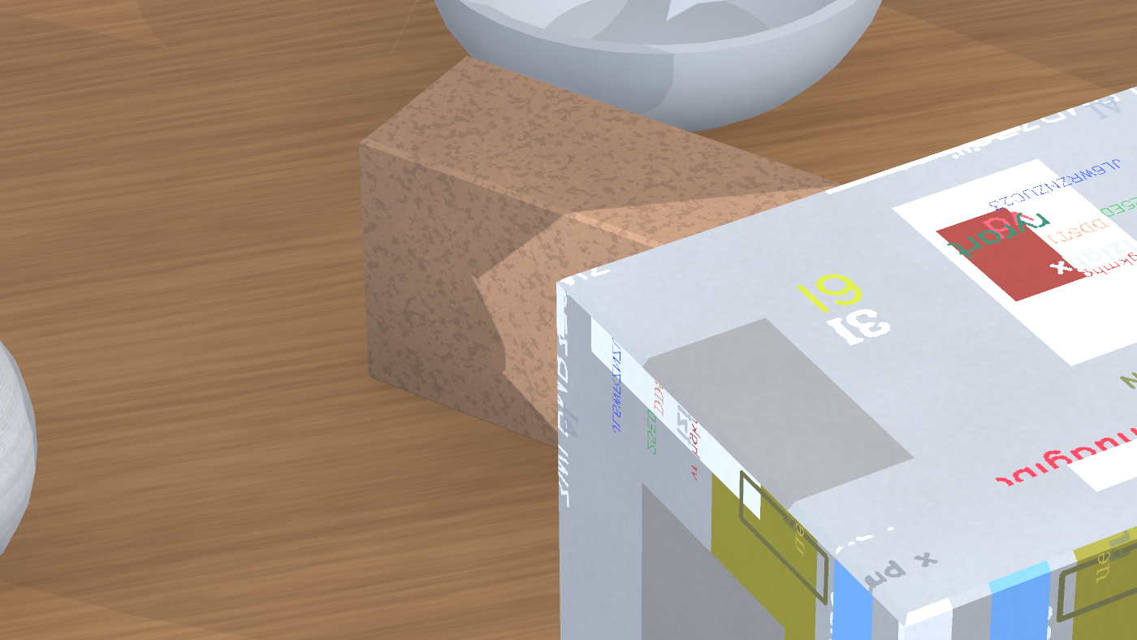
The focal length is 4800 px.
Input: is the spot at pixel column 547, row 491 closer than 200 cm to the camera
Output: Yes.
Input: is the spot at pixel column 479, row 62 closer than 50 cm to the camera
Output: No.
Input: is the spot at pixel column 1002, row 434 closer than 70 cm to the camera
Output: Yes.
